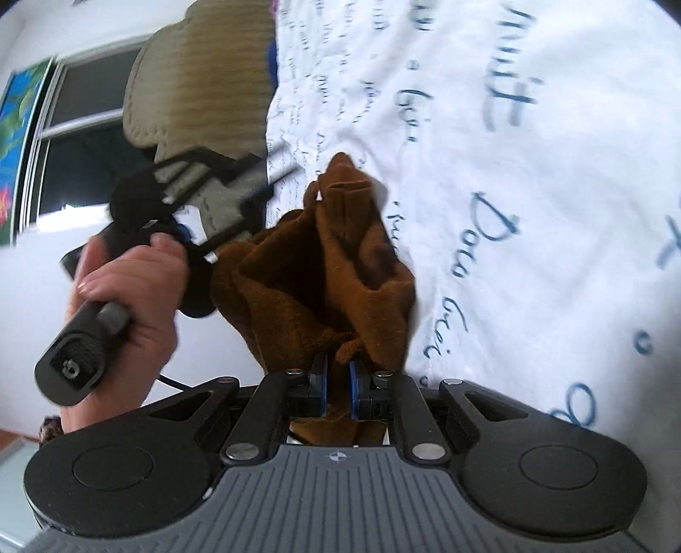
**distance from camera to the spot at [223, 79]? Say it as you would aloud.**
one thousand two hundred sixteen millimetres

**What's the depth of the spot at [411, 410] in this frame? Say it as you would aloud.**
seventy-five millimetres

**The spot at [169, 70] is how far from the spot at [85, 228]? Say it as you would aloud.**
eight hundred eighty-six millimetres

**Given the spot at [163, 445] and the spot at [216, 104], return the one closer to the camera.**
the spot at [163, 445]

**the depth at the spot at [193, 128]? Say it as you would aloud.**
one thousand one hundred ninety-seven millimetres

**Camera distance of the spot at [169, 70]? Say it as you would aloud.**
one thousand one hundred thirty-eight millimetres

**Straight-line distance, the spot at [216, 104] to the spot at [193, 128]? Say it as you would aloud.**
one hundred sixty millimetres

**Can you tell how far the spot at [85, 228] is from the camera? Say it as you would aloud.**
one thousand one hundred twenty-nine millimetres

